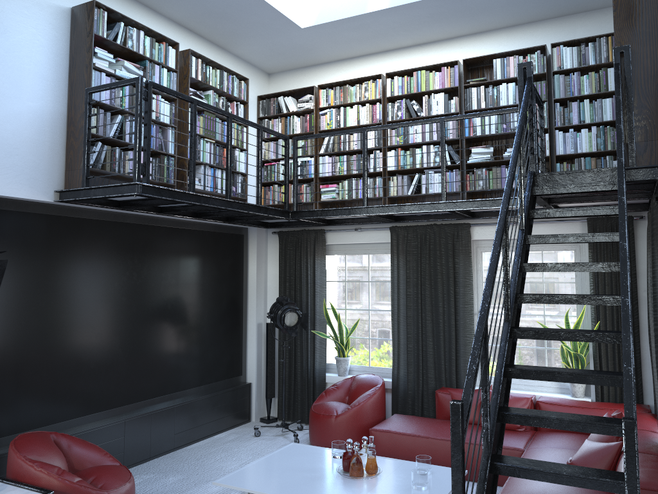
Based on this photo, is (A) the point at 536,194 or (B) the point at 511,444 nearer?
(A) the point at 536,194

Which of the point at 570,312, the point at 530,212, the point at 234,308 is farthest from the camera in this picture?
the point at 234,308

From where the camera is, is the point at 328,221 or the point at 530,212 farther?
the point at 328,221

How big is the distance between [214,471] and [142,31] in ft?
13.7

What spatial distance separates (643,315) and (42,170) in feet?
18.3

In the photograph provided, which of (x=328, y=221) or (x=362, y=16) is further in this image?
(x=328, y=221)

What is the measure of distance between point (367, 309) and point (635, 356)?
2881mm

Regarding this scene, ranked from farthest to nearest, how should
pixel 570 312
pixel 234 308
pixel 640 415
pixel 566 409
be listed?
1. pixel 234 308
2. pixel 570 312
3. pixel 566 409
4. pixel 640 415

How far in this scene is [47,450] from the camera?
3.91 m

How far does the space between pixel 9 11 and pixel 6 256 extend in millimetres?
1928

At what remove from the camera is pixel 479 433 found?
17.1 feet

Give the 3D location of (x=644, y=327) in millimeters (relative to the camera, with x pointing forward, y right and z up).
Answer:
(5434, 3008, -988)

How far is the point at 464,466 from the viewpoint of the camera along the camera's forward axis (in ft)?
6.81

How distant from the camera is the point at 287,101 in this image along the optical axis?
23.7ft

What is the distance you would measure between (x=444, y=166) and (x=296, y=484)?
311 cm

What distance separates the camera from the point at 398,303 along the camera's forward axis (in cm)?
651

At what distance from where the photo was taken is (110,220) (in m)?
5.40

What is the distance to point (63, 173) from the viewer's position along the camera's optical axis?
15.9 feet

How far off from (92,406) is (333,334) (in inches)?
110

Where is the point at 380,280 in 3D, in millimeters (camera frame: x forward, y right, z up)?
(6888, 626, -677)

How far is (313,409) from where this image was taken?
610 centimetres

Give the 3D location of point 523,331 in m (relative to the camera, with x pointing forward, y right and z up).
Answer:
(2.97, 1.01, -0.56)

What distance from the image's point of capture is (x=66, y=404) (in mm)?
4902
